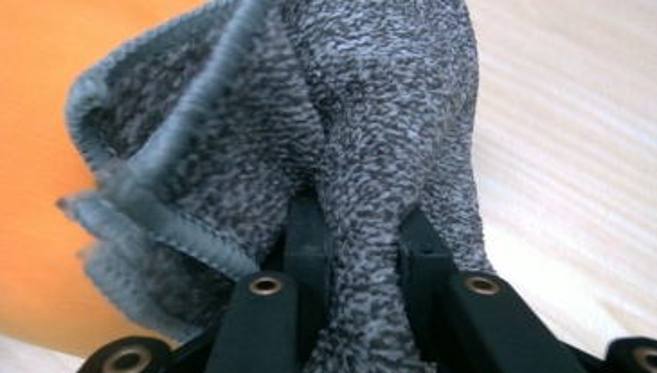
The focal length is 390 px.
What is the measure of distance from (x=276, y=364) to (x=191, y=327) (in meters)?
0.07

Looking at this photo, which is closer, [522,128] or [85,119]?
[85,119]

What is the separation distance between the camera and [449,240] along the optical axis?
0.11 metres

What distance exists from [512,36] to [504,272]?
0.15m

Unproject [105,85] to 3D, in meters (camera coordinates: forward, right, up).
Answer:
(0.090, -0.052, 0.024)

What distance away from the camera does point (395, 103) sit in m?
0.09

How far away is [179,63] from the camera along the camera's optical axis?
0.303 feet

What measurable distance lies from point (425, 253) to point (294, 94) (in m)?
0.05

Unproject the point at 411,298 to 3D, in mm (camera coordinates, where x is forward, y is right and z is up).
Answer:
(77, 16, -22)

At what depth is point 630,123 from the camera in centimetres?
23.0

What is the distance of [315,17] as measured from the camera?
103 mm

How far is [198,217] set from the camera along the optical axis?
94 mm

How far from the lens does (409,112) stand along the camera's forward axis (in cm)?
9.2

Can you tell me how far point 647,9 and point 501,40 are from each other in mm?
116

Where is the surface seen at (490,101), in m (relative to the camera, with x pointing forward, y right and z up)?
(0.226, 0.092, 0.048)

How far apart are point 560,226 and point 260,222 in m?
0.16

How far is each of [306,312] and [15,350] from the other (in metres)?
0.14

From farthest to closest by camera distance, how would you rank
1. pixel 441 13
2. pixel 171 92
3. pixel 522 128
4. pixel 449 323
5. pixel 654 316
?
pixel 522 128, pixel 654 316, pixel 441 13, pixel 171 92, pixel 449 323

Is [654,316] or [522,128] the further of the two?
[522,128]

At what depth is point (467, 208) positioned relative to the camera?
121 mm

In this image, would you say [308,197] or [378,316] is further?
[308,197]

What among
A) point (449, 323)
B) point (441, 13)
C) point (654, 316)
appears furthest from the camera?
point (654, 316)

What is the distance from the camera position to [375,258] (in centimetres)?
8.0
